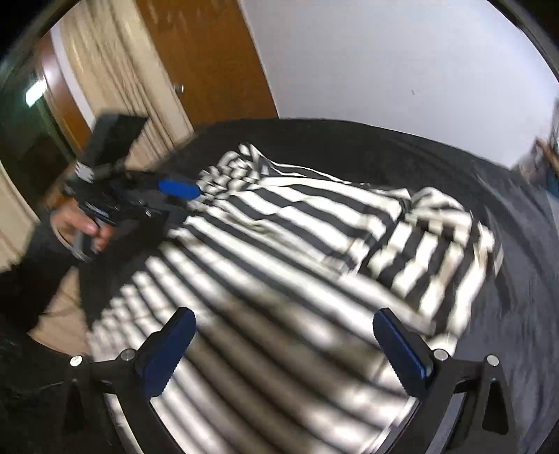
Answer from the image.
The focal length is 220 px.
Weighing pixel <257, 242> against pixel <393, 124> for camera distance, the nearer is pixel <257, 242>.
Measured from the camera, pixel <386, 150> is 326 millimeters away.
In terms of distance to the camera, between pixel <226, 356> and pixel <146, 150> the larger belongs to pixel <146, 150>.
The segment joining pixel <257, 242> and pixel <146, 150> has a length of 1084 millimeters.
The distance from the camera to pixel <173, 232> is 315 millimeters.
